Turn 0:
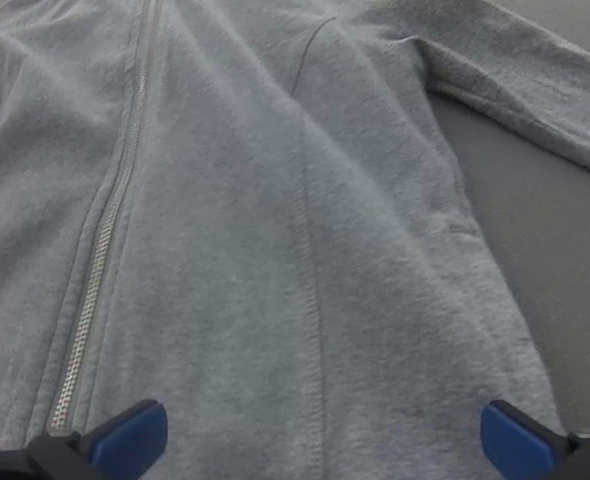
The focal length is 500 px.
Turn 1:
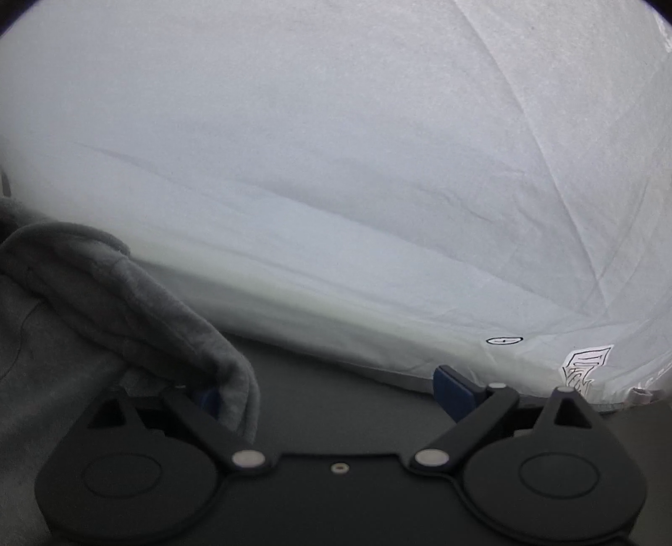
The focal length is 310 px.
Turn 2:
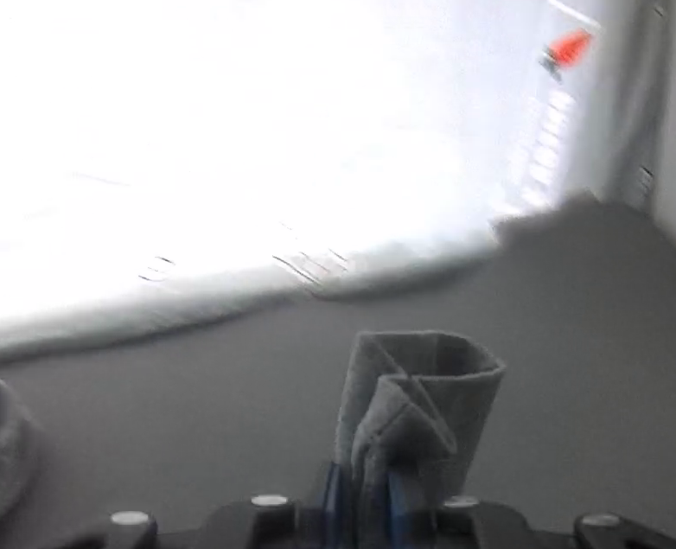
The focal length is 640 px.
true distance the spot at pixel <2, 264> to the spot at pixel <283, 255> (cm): 24.3
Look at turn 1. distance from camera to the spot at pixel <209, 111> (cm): 8.5
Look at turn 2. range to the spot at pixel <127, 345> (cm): 54.0
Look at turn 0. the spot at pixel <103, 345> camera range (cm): 18.5
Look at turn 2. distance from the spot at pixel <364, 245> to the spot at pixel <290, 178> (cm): 10.6
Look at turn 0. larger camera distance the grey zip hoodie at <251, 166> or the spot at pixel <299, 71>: spot at pixel <299, 71>
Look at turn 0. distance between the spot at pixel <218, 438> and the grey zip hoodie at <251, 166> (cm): 12.3
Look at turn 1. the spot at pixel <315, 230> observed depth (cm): 12.4
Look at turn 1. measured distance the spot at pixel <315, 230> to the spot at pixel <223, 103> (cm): 6.2
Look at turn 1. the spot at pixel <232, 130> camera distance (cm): 9.2
